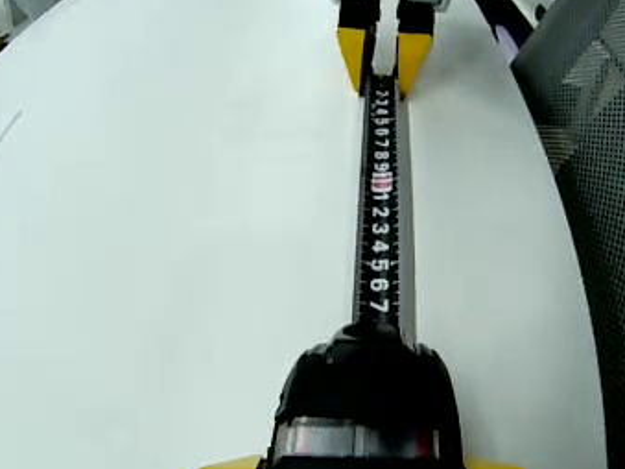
Say which is nearer to the lens: the spot at (x=329, y=259) or the black tape measure case at (x=364, y=458). Answer: The black tape measure case at (x=364, y=458)
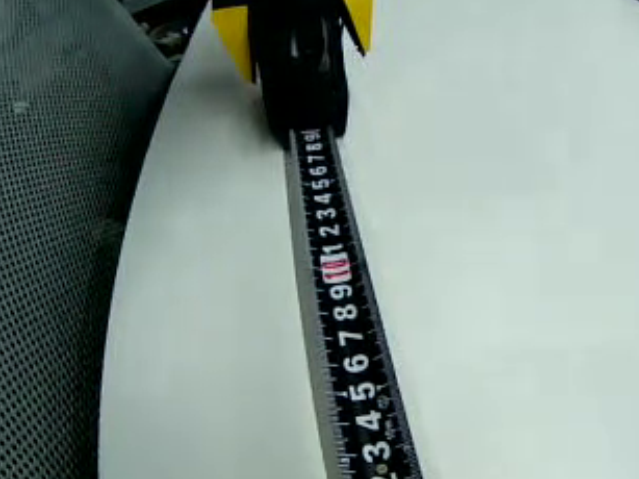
Say which is nearer to the lens: the case at (x=302, y=67) or the spot at (x=142, y=88). Answer: The case at (x=302, y=67)
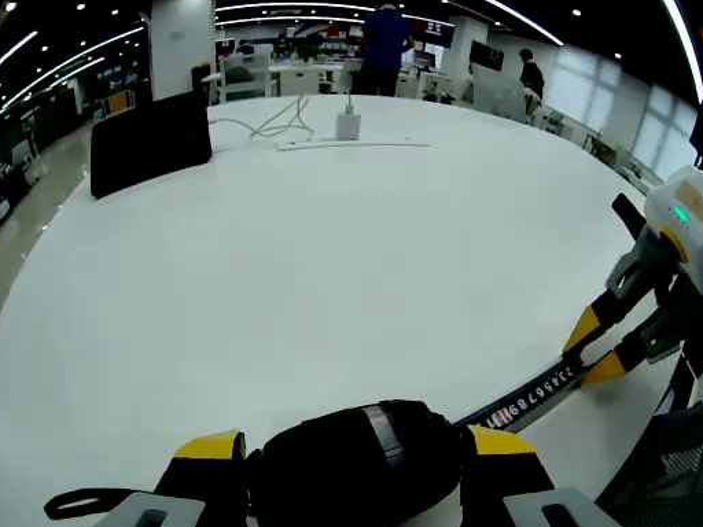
Say which is nearer to the lens: the black tape measure case at (x=357, y=471) or the spot at (x=499, y=424). Answer: The black tape measure case at (x=357, y=471)
